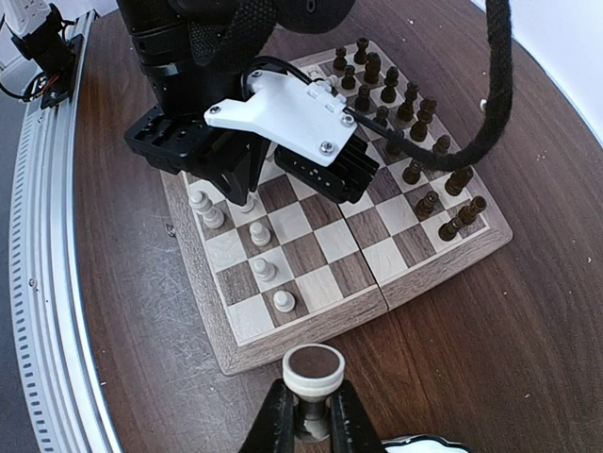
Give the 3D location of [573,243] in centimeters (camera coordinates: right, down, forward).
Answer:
(30.4, 2.1, 27.5)

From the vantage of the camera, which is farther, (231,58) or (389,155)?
(389,155)

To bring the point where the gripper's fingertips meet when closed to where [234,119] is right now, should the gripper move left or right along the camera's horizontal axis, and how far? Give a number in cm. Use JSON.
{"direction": "left", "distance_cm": 3.8}

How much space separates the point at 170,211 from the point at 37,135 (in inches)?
12.48

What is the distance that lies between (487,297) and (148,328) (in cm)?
32.2

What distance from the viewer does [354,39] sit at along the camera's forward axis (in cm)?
39.1

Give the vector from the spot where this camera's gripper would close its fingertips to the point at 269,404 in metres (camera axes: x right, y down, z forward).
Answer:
(-0.011, -0.006, -0.016)

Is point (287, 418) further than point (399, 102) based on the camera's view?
No

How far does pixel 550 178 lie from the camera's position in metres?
0.304

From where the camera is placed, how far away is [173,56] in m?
0.136

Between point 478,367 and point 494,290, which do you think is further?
point 494,290

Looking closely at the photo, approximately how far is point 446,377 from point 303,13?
11.12 inches

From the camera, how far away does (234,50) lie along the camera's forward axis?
0.360ft

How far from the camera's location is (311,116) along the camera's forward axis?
0.162 metres

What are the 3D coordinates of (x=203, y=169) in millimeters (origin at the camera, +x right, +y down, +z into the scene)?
(-56, -30, 166)

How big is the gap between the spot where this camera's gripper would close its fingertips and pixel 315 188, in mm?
111

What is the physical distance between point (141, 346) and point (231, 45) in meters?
0.271

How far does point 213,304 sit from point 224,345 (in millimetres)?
35

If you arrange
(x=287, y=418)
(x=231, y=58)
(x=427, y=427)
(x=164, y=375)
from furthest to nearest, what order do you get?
(x=164, y=375)
(x=427, y=427)
(x=231, y=58)
(x=287, y=418)

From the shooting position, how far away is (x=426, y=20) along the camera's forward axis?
409 millimetres

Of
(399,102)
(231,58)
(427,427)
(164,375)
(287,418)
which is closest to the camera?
(287,418)

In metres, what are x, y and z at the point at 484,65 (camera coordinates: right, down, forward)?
(0.256, -0.227, 0.371)

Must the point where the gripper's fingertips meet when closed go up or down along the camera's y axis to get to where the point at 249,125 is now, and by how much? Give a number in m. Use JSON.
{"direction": "up", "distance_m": 0.104}

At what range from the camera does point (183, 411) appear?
0.785 feet

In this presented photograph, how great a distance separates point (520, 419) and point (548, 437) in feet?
0.161

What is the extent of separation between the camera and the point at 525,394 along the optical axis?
0.226m

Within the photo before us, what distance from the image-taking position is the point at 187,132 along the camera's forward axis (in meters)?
0.163
